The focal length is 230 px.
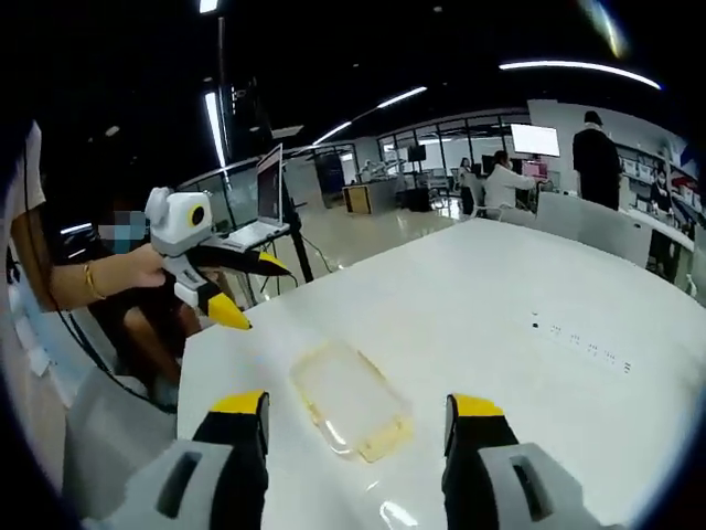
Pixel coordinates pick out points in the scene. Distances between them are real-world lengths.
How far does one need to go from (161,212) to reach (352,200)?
16.357 feet

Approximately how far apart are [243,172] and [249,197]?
65.9 cm

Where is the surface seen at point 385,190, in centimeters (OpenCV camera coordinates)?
(65.4, -199.7, 459.0)

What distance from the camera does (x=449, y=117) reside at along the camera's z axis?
157.85 inches

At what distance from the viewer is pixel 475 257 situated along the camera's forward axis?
0.575m

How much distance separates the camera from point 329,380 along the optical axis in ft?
1.022

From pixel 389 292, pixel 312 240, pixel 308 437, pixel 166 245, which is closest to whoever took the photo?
pixel 166 245

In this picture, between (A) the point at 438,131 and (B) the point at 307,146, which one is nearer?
(A) the point at 438,131

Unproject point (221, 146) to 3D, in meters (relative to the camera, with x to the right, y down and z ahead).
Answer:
(-2.664, -2.775, 3.465)

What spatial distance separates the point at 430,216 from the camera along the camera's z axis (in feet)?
12.876

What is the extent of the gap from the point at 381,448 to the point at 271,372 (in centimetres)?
21.5

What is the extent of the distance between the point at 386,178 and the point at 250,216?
130.20 inches

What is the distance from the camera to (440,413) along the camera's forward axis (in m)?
0.229

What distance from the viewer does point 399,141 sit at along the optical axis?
5.052 m

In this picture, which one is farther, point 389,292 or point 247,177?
point 247,177

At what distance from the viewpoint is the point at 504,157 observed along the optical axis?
175.0 centimetres

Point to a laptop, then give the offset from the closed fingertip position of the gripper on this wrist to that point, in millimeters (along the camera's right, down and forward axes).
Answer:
[266, 199], offset (-305, -341, 569)

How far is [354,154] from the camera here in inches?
203.78
